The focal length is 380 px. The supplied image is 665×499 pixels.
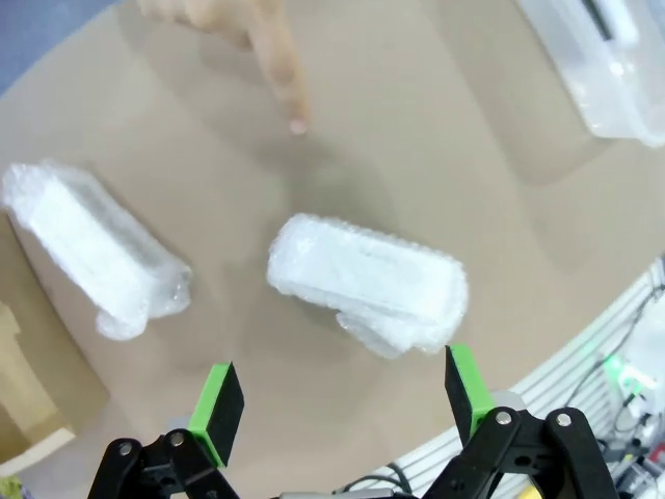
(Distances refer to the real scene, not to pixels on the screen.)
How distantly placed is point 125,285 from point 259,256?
0.415 ft

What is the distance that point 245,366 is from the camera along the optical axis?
1.154 ft

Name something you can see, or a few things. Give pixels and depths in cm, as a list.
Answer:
- slimmer roll (97, 251): 24.8 cm

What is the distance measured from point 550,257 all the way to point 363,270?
24.5 cm

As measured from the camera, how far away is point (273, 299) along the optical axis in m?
0.347

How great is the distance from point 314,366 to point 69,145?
0.338 metres

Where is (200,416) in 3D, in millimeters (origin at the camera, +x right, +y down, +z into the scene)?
(-46, 54, 115)

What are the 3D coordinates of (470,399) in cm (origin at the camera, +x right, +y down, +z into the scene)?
(4.3, 4.6, 11.0)

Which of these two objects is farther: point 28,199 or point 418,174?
point 418,174

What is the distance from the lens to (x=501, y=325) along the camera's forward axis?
379mm

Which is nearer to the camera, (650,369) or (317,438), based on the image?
(317,438)

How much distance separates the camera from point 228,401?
0.437 feet

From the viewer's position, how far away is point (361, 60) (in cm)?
33.0

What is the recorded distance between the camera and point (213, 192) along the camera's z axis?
1.080 ft

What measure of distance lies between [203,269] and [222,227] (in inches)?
1.73

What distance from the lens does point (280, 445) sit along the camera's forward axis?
36.7 centimetres

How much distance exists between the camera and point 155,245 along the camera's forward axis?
308 mm

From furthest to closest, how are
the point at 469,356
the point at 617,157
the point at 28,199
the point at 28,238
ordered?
the point at 617,157 > the point at 28,238 > the point at 28,199 > the point at 469,356
